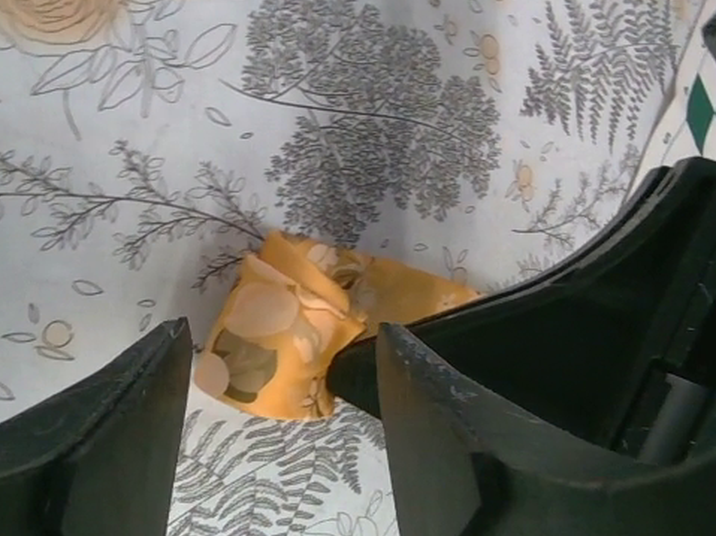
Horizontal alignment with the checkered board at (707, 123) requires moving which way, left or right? right
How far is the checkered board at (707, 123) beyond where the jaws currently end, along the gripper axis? 23.7 centimetres
